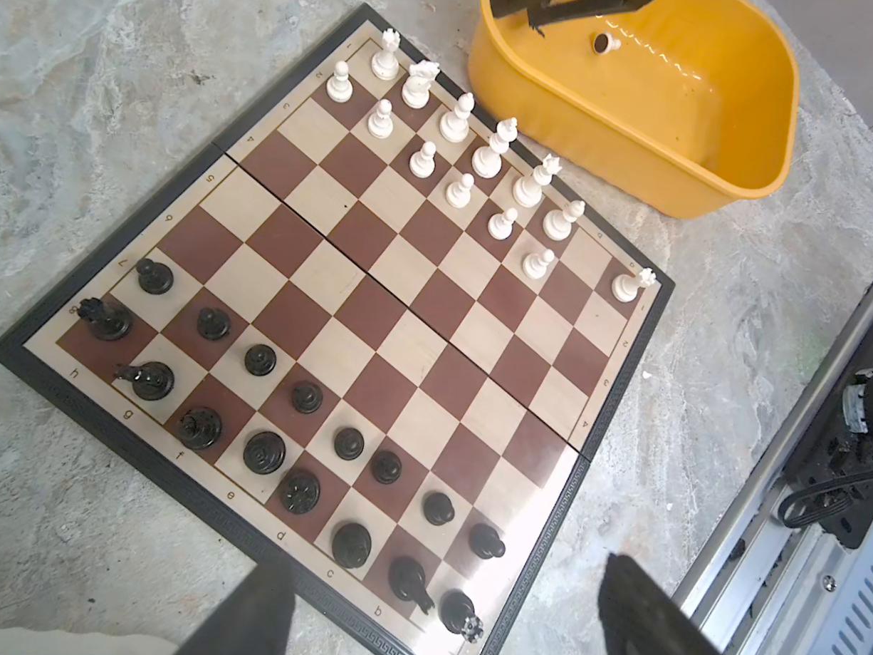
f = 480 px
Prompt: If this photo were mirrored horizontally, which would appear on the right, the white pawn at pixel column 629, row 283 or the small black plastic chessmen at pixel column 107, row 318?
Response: the small black plastic chessmen

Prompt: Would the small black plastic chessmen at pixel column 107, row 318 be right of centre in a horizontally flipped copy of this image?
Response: yes

